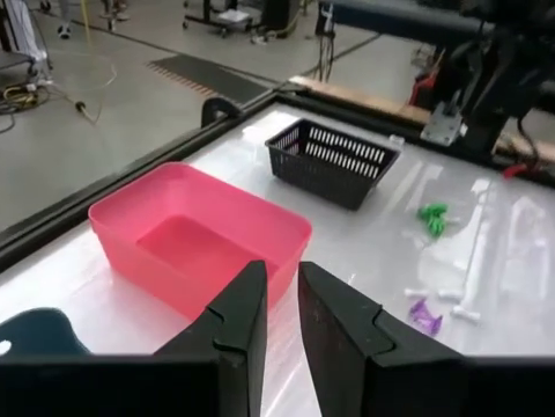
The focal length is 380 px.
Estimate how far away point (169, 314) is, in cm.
34.4
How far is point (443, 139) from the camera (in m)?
0.629
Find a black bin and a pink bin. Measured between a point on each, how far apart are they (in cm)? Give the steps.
Black bin: at (332, 152), depth ~ 55.9 cm
Pink bin: at (183, 227), depth ~ 43.5 cm
Difference across the image ~ 22.7 cm
Depth difference = 55.9 - 43.5 = 12.4 cm
Distance = sqrt(difference across the image**2 + depth difference**2) = sqrt(22.7**2 + 12.4**2) = 25.9 cm
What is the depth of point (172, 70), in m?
3.276
